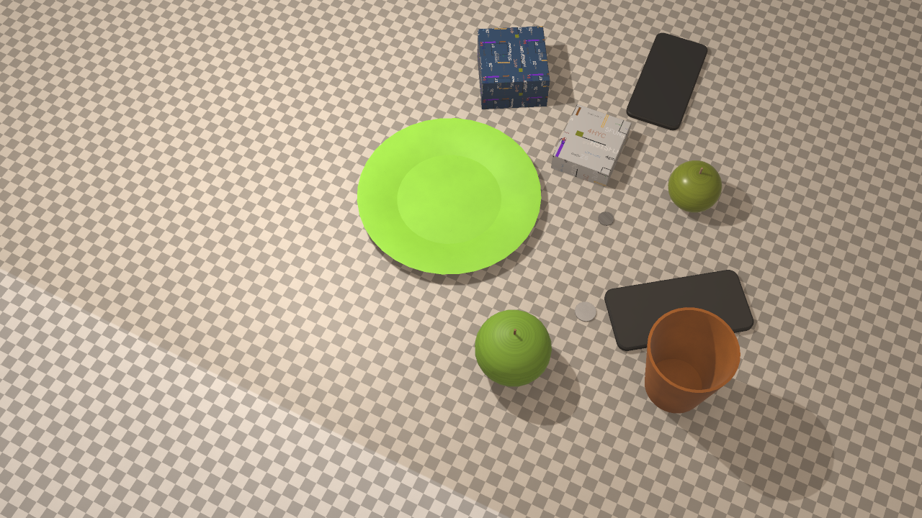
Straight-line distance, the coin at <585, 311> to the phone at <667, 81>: 0.345 m.
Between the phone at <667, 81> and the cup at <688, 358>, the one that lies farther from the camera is the phone.
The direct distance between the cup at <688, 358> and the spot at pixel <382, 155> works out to 0.434 m.
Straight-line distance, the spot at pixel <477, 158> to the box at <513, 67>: 0.121 m.
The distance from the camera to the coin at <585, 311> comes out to 1.085 m.
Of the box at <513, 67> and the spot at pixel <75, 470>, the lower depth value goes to the spot at pixel <75, 470>.
